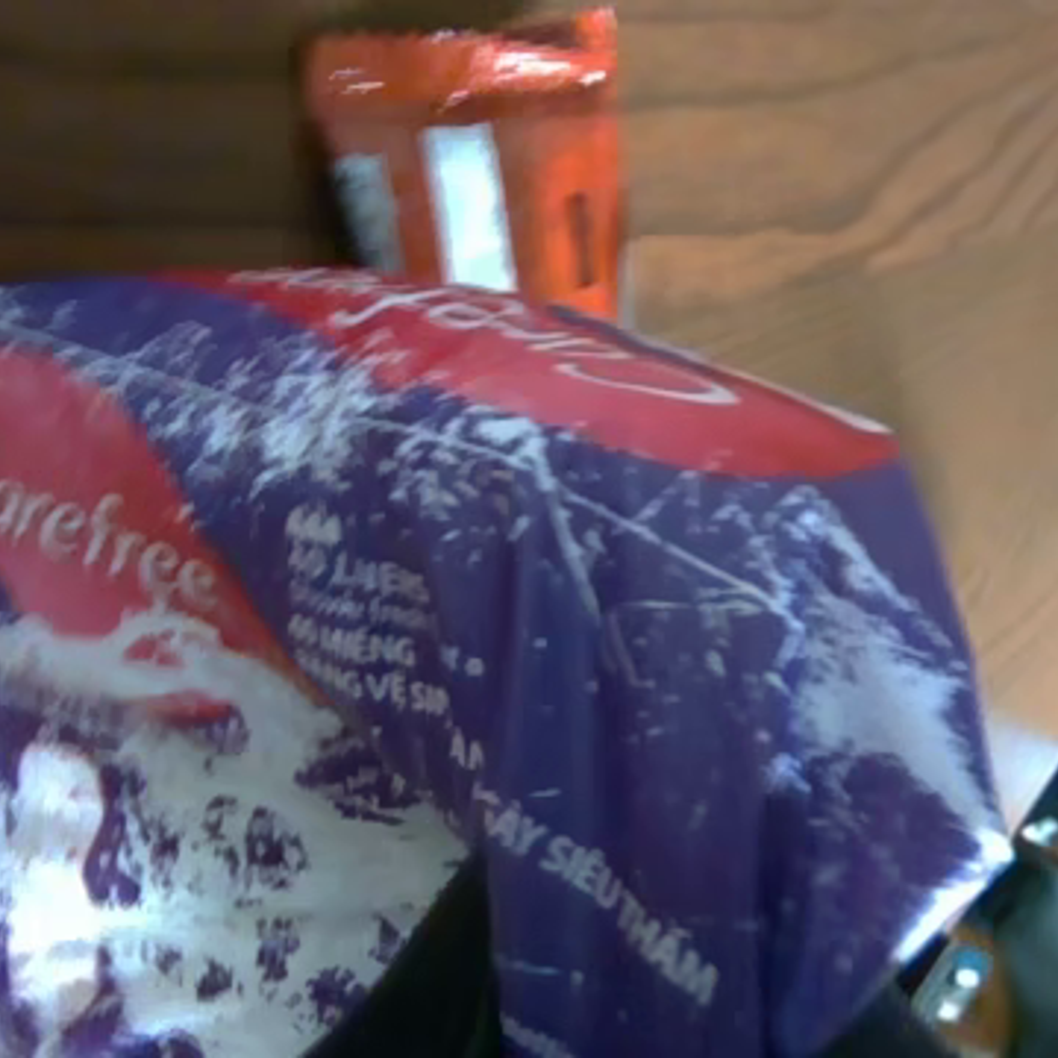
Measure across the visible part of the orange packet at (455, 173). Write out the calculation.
Real span: about 4.6 cm
Edges: (337, 181), (622, 162)
Span in the image = sqrt((622 - 337)^2 + (181 - 162)^2) = 286 px
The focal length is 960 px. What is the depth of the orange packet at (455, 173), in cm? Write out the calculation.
Depth = focal length * real span / span in the image = 960 * 4.6 / 286 = 15.4 cm
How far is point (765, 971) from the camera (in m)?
0.063
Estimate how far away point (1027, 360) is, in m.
0.431
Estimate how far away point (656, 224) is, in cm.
20.6
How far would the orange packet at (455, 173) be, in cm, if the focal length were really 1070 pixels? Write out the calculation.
Depth = focal length * real span / span in the image = 1070 * 4.6 / 286 = 17.2 cm
